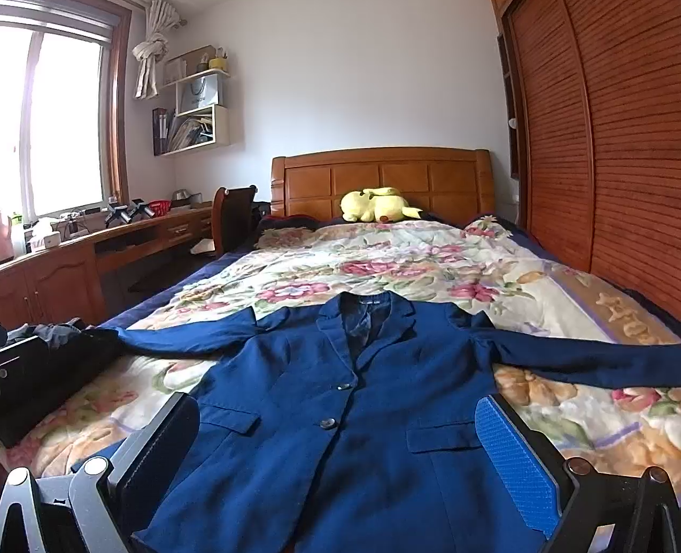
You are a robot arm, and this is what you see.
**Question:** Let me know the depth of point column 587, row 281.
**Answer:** 0.656m from the camera.

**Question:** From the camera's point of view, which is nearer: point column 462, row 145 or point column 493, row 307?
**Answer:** The closer one is point column 493, row 307.

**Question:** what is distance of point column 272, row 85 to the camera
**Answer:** Close to 1.987m.

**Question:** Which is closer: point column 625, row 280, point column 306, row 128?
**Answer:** Point column 625, row 280, it seems.

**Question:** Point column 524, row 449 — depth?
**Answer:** About 0.074m.

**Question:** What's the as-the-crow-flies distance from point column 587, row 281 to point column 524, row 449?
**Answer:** About 0.803m apart.

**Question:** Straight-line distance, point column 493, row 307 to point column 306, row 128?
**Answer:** Looks like 1.797m.

